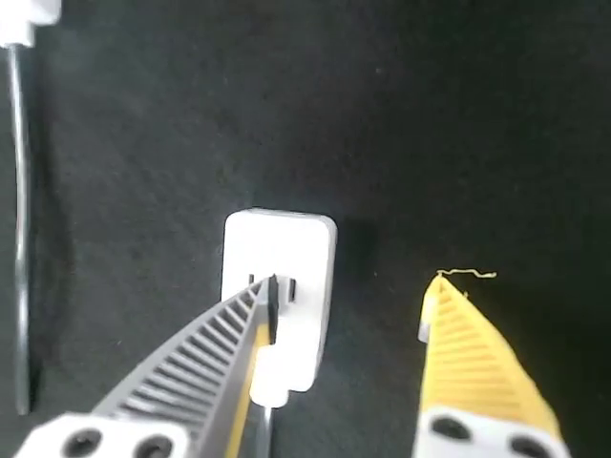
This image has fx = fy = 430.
Depth reading at point column 444, row 198?
(A) 12.9 centimetres
(B) 7.0 centimetres
Answer:
(A)
Tell me if the white rectangular outlet socket located at column 297, row 259 is farther away than point column 69, row 246.
(A) No
(B) Yes
Answer:
(A)
Length of the straight line joining the white rectangular outlet socket located at column 297, row 259 and point column 31, row 37?
(A) 5.7 centimetres
(B) 11.4 centimetres
(C) 2.8 centimetres
Answer:
(B)
How far is point column 165, row 42 from me, looking through this camera?
(A) 28.4 centimetres
(B) 14.0 centimetres
Answer:
(B)
